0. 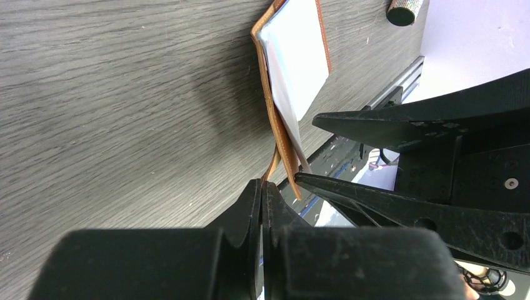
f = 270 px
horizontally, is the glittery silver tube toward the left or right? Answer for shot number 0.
right

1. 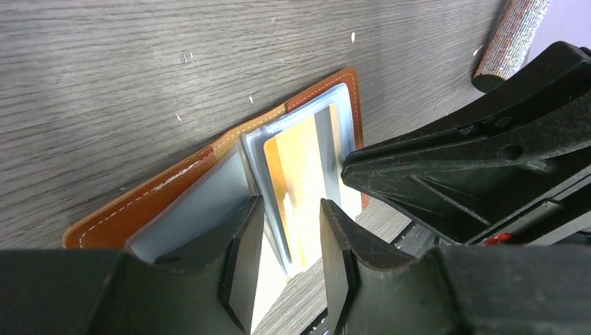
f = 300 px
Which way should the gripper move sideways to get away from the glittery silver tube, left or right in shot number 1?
left

